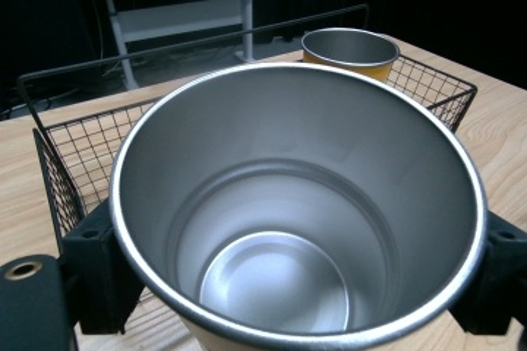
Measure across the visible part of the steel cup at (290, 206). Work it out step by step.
True size ~ 6.9 cm
Endpoints: (110, 206), (486, 206)
Size in the image = 486 - 110 = 376 px
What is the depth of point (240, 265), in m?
0.111
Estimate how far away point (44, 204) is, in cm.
29.7
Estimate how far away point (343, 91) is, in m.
0.085
